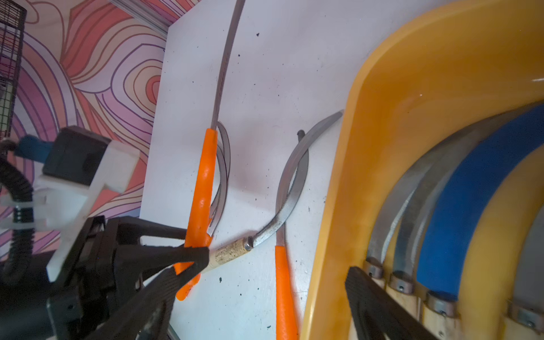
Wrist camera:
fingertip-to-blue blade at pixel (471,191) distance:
0.165 m.
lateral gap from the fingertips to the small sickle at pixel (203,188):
Left 0.064 m.
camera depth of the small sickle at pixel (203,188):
0.195 m.
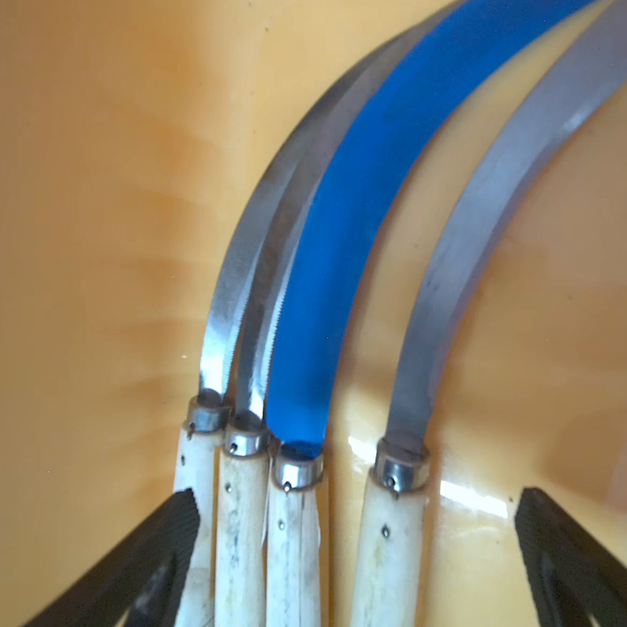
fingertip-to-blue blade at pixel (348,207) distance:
0.082 m.
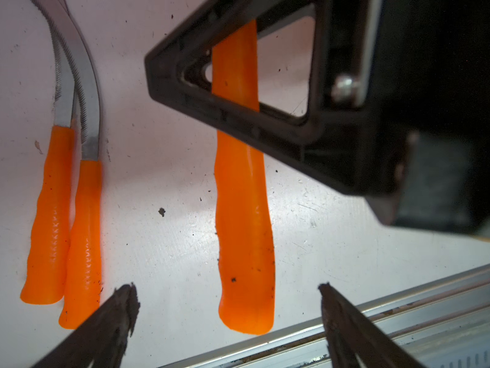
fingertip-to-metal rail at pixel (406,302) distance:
0.251 m.
